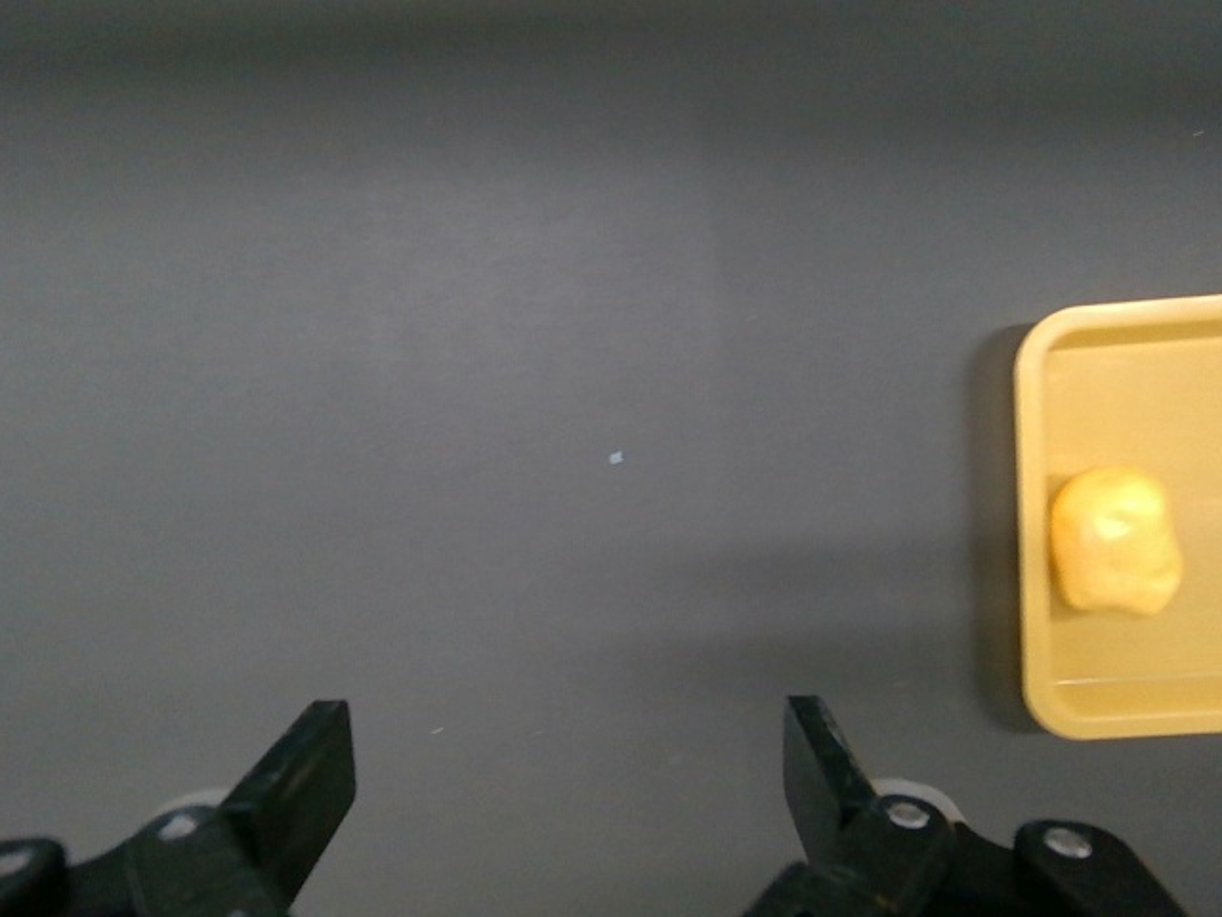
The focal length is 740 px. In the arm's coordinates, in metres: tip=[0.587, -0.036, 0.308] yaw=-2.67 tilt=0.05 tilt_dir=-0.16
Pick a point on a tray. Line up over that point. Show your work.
Tray: pixel (1117, 383)
Spot straight below the gripper: (621, 535)
Gap right in the image ≈ 0.309 m
Gap up in the image ≈ 0.089 m
Image right, in the arm's axes = (cos(yaw), sin(yaw)) = (cos(-2.67), sin(-2.67)) = (-0.891, -0.454)
Image up, in the arm's axes = (-sin(yaw), cos(yaw)) = (0.454, -0.891)
Move = gap right * image right + gap up * image up = 0.309 * (-0.891, -0.454) + 0.089 * (0.454, -0.891) = (-0.235, -0.220) m
Target = tip + move = (0.587, -0.036) + (-0.235, -0.220) = (0.352, -0.256) m
Length of the move = sqrt((-0.235)^2 + (-0.220)^2) = 0.322 m
Lined up already (within 0.02 m)? 0.322 >= 0.02, so no
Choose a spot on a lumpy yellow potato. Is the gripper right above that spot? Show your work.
Lumpy yellow potato: pixel (1117, 558)
Spot straight below the gripper: (621, 535)
Gap right in the image ≈ 0.284 m
Gap up in the image ≈ -0.011 m
Image right, in the arm's axes = (cos(yaw), sin(yaw)) = (cos(-2.67), sin(-2.67)) = (-0.891, -0.454)
Image up, in the arm's axes = (-sin(yaw), cos(yaw)) = (0.454, -0.891)
Move = gap right * image right + gap up * image up = 0.284 * (-0.891, -0.454) + (-0.011) * (0.454, -0.891) = (-0.258, -0.119) m
Target = tip + move = (0.587, -0.036) + (-0.258, -0.119) = (0.329, -0.155) m
Length of the move = sqrt((-0.258)^2 + (-0.119)^2) = 0.284 m
Lined up (within 0.02 m)? 0.284 >= 0.02, so no
